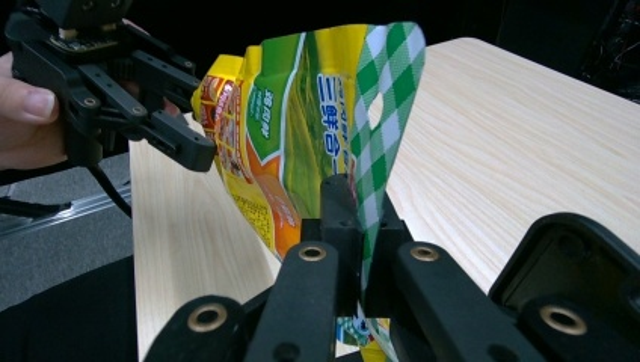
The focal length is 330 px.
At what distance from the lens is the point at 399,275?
72 millimetres

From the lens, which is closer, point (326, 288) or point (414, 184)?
point (326, 288)

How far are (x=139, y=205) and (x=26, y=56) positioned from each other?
0.629 feet

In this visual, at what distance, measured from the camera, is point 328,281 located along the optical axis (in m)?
0.062

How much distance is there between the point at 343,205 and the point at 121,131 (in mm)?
157

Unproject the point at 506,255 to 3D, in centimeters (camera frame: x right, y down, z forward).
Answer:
(15.3, 6.2, 26.7)

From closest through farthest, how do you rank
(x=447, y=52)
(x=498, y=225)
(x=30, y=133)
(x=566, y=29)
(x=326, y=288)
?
(x=326, y=288)
(x=30, y=133)
(x=498, y=225)
(x=447, y=52)
(x=566, y=29)

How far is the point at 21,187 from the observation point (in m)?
1.309

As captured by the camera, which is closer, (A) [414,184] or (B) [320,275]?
(B) [320,275]

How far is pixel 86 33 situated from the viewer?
200 mm

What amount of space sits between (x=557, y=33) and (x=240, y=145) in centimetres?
153.2

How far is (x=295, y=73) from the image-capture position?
0.116 m

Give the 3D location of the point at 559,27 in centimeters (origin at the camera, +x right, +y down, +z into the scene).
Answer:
(90.8, -58.0, 123.4)

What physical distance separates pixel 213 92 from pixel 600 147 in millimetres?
402

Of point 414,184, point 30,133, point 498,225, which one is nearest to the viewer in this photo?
point 30,133

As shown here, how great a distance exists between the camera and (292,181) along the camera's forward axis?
15.9cm

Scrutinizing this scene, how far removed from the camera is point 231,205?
330mm

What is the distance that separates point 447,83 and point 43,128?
46.7 cm

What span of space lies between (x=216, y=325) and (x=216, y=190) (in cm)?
30.7

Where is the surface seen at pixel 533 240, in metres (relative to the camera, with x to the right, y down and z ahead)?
(0.070, 0.020, 0.106)

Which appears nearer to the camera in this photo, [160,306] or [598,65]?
[160,306]

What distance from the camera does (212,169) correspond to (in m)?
0.373

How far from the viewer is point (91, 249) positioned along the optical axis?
3.526 ft
